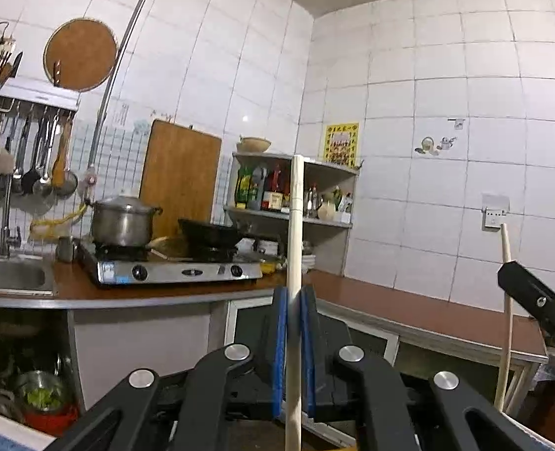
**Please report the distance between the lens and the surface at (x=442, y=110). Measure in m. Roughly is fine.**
1.39 meters

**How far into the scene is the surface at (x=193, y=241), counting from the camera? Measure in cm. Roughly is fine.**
125 centimeters

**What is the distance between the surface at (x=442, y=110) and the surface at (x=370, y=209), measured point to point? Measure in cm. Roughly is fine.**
70 centimeters

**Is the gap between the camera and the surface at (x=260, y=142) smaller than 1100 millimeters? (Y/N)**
N

